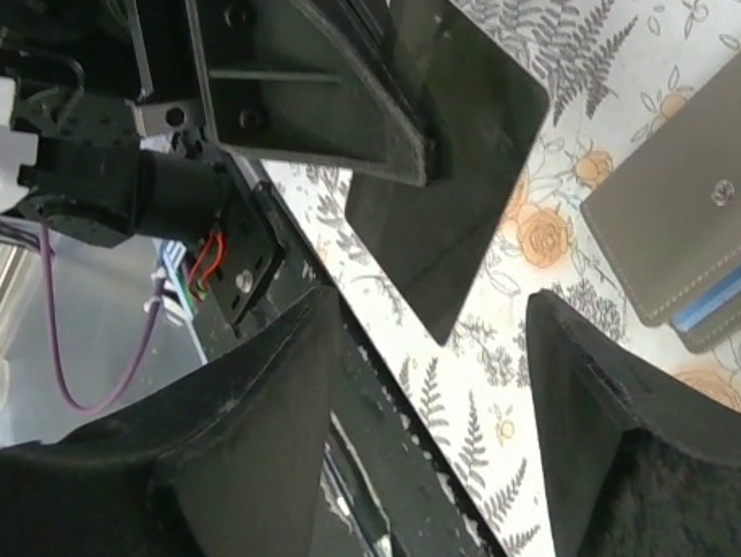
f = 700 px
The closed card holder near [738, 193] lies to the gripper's right.
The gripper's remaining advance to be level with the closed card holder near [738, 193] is 0.082 m.
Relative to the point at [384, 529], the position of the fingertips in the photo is higher.
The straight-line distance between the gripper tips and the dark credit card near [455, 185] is 0.029 m.
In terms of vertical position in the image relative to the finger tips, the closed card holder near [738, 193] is further up.
